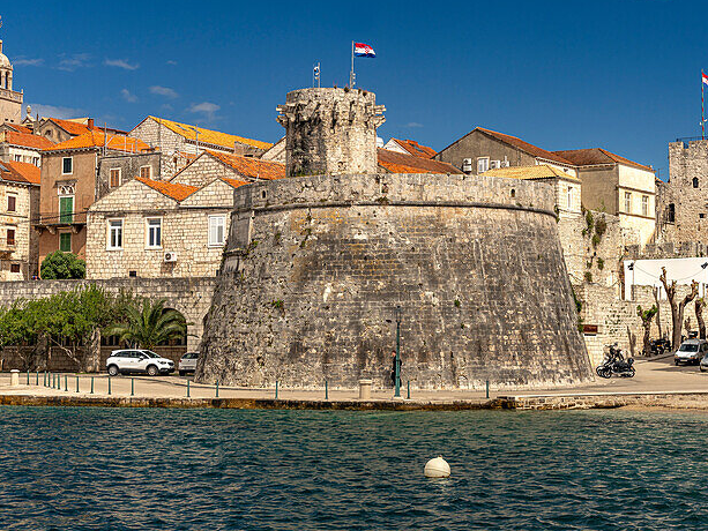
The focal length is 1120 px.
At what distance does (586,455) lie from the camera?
88.9 feet

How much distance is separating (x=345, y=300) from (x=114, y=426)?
10219 millimetres

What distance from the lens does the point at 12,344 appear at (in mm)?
55738

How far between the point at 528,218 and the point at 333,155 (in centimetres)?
840

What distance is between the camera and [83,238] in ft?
226

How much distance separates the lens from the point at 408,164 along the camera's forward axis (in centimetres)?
6780

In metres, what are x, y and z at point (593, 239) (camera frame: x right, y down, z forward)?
(15.44, -1.69, 72.70)

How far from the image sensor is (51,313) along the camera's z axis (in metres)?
53.3

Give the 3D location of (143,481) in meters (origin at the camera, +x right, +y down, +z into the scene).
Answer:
(-4.49, 4.62, 24.13)

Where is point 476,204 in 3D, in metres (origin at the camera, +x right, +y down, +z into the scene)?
(4.60, -2.28, 42.23)

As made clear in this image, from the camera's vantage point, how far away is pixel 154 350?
2100 inches

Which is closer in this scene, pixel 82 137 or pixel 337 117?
pixel 337 117

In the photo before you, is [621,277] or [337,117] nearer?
[337,117]

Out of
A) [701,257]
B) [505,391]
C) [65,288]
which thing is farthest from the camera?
[701,257]

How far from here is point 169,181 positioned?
6557 centimetres

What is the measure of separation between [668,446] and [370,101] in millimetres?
22021

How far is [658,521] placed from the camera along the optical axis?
20.0 m

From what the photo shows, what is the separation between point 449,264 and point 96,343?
21097 millimetres

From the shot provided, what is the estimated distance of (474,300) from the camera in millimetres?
40676

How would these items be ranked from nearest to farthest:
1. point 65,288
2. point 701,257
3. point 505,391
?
point 505,391, point 65,288, point 701,257

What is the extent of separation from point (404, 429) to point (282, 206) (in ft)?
45.2

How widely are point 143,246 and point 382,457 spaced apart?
1354 inches

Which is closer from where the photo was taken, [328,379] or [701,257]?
[328,379]
